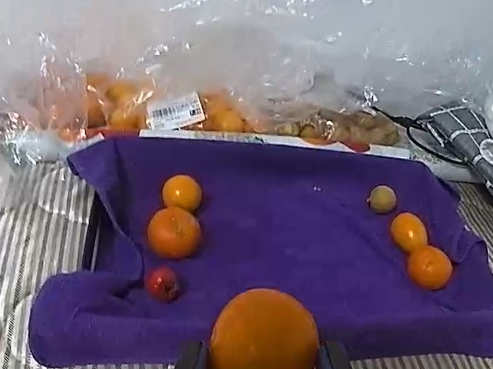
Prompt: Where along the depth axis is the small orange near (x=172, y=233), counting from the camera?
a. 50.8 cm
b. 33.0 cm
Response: b.

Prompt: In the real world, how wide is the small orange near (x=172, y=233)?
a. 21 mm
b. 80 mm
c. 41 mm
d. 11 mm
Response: c.

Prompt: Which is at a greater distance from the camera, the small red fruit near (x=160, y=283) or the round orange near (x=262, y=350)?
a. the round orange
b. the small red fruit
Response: b.

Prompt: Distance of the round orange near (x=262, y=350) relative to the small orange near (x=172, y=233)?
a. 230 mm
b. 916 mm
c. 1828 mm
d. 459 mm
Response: a.

